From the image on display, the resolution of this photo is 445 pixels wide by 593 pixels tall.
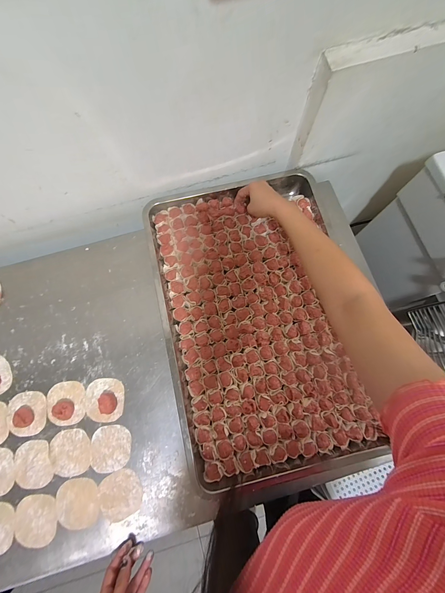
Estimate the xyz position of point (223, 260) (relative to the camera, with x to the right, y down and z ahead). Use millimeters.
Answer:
(2, -78, 534)

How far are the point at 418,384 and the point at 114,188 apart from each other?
0.571m

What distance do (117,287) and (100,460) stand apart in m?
0.346

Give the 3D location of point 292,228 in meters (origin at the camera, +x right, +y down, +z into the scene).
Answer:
(0.119, -0.115, 0.423)

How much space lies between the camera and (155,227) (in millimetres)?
558

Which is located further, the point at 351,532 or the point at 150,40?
the point at 150,40

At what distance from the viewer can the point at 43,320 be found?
1.790 feet

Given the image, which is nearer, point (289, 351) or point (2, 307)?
point (289, 351)

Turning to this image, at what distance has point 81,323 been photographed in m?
0.539

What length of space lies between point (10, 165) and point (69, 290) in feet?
0.825

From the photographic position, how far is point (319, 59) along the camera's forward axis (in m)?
0.386

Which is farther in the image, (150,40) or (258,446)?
(258,446)

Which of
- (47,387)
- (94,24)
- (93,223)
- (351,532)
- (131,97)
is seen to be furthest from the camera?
(93,223)

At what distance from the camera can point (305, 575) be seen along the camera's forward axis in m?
0.204

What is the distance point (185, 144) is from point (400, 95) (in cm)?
40.4

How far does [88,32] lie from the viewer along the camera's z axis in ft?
0.941

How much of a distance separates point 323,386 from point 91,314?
502 millimetres

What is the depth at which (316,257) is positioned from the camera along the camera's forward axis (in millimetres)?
383

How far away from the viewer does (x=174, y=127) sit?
0.414 m

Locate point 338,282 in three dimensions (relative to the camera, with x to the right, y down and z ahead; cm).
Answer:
(16.4, -1.9, 35.1)

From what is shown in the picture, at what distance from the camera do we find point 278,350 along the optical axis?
1.603ft

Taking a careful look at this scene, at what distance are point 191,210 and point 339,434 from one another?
53.4cm

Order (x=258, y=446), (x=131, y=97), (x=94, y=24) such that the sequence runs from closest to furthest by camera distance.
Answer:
(x=94, y=24) < (x=131, y=97) < (x=258, y=446)
